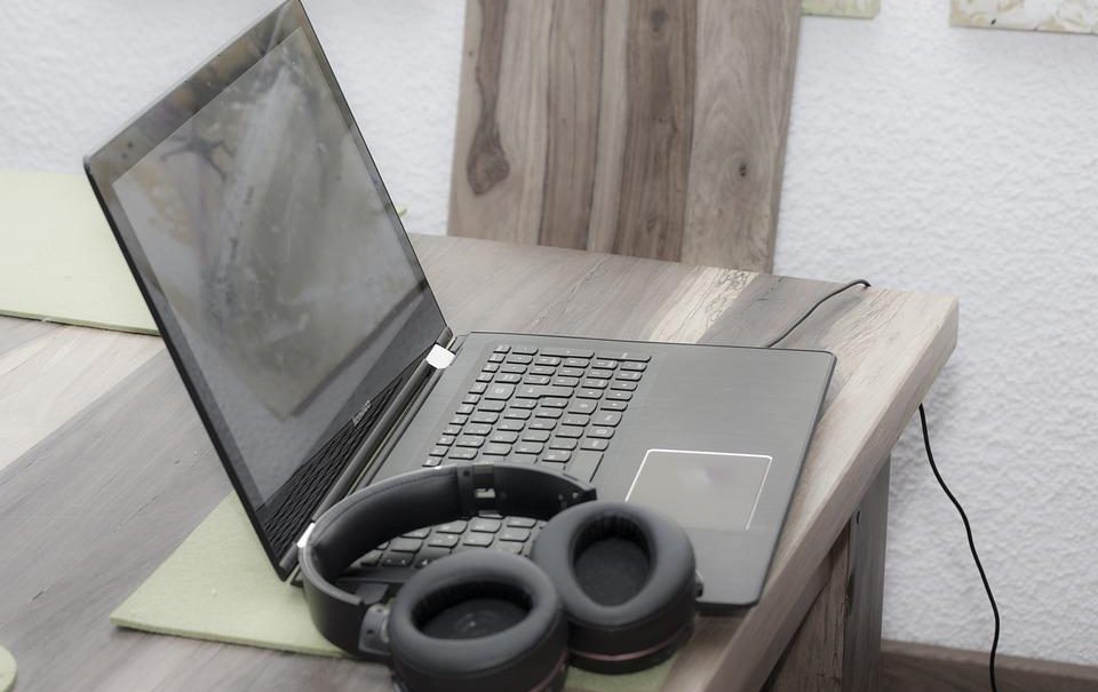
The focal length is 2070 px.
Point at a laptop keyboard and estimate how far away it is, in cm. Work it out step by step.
Pixel: (520, 431)
Edges: (351, 585), (633, 351)
Span in pixels = √((633 − 351)² + (585 − 351)²) = 366 px
True span ≈ 20.7 cm
Distance = focal length × true span ÷ span in pixels = 2070 × 20.7 ÷ 366 = 117.1 cm
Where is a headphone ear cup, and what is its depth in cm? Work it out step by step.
Pixel: (620, 582)
Edges: (586, 504), (654, 662)
Span in pixels = √((654 − 586)² + (662 − 504)²) = 172 px
True span ≈ 8.1 cm
Distance = focal length × true span ÷ span in pixels = 2070 × 8.1 ÷ 172 = 97.5 cm
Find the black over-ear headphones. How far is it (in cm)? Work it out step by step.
Pixel: (504, 597)
Edges: (302, 577), (697, 590)
Span in pixels = √((697 − 302)² + (590 − 577)²) = 395 px
True span ≈ 18.4 cm
Distance = focal length × true span ÷ span in pixels = 2070 × 18.4 ÷ 395 = 96.4 cm
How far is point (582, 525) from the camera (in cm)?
99.5
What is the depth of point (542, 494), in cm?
105.7
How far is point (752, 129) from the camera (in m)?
1.583
